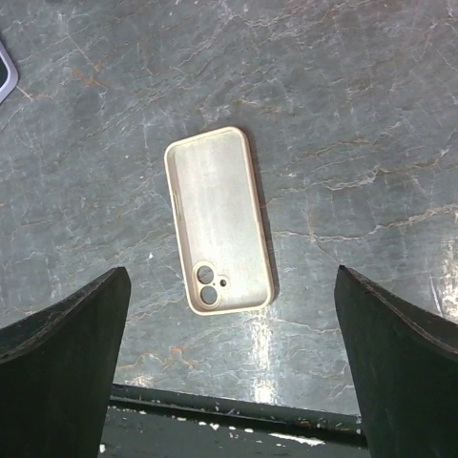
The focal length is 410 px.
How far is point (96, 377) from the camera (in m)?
0.11
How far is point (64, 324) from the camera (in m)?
0.09
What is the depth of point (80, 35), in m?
0.41
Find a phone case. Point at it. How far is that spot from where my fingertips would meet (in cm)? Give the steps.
Where the fingertips would meet: pixel (231, 278), depth ≈ 14.9 cm
Phone case: pixel (209, 161), depth ≈ 35.4 cm
Ahead = object depth - fingertip depth = 35.4 - 14.9 = 20.5 cm
Right of the fingertips ≈ -2.1 cm
Down from the fingertips ≈ -7.6 cm
Distance = √(ahead² + right² + down²) = √(20.5² + (-2.1)² + (-7.6)²) = 22.0 cm
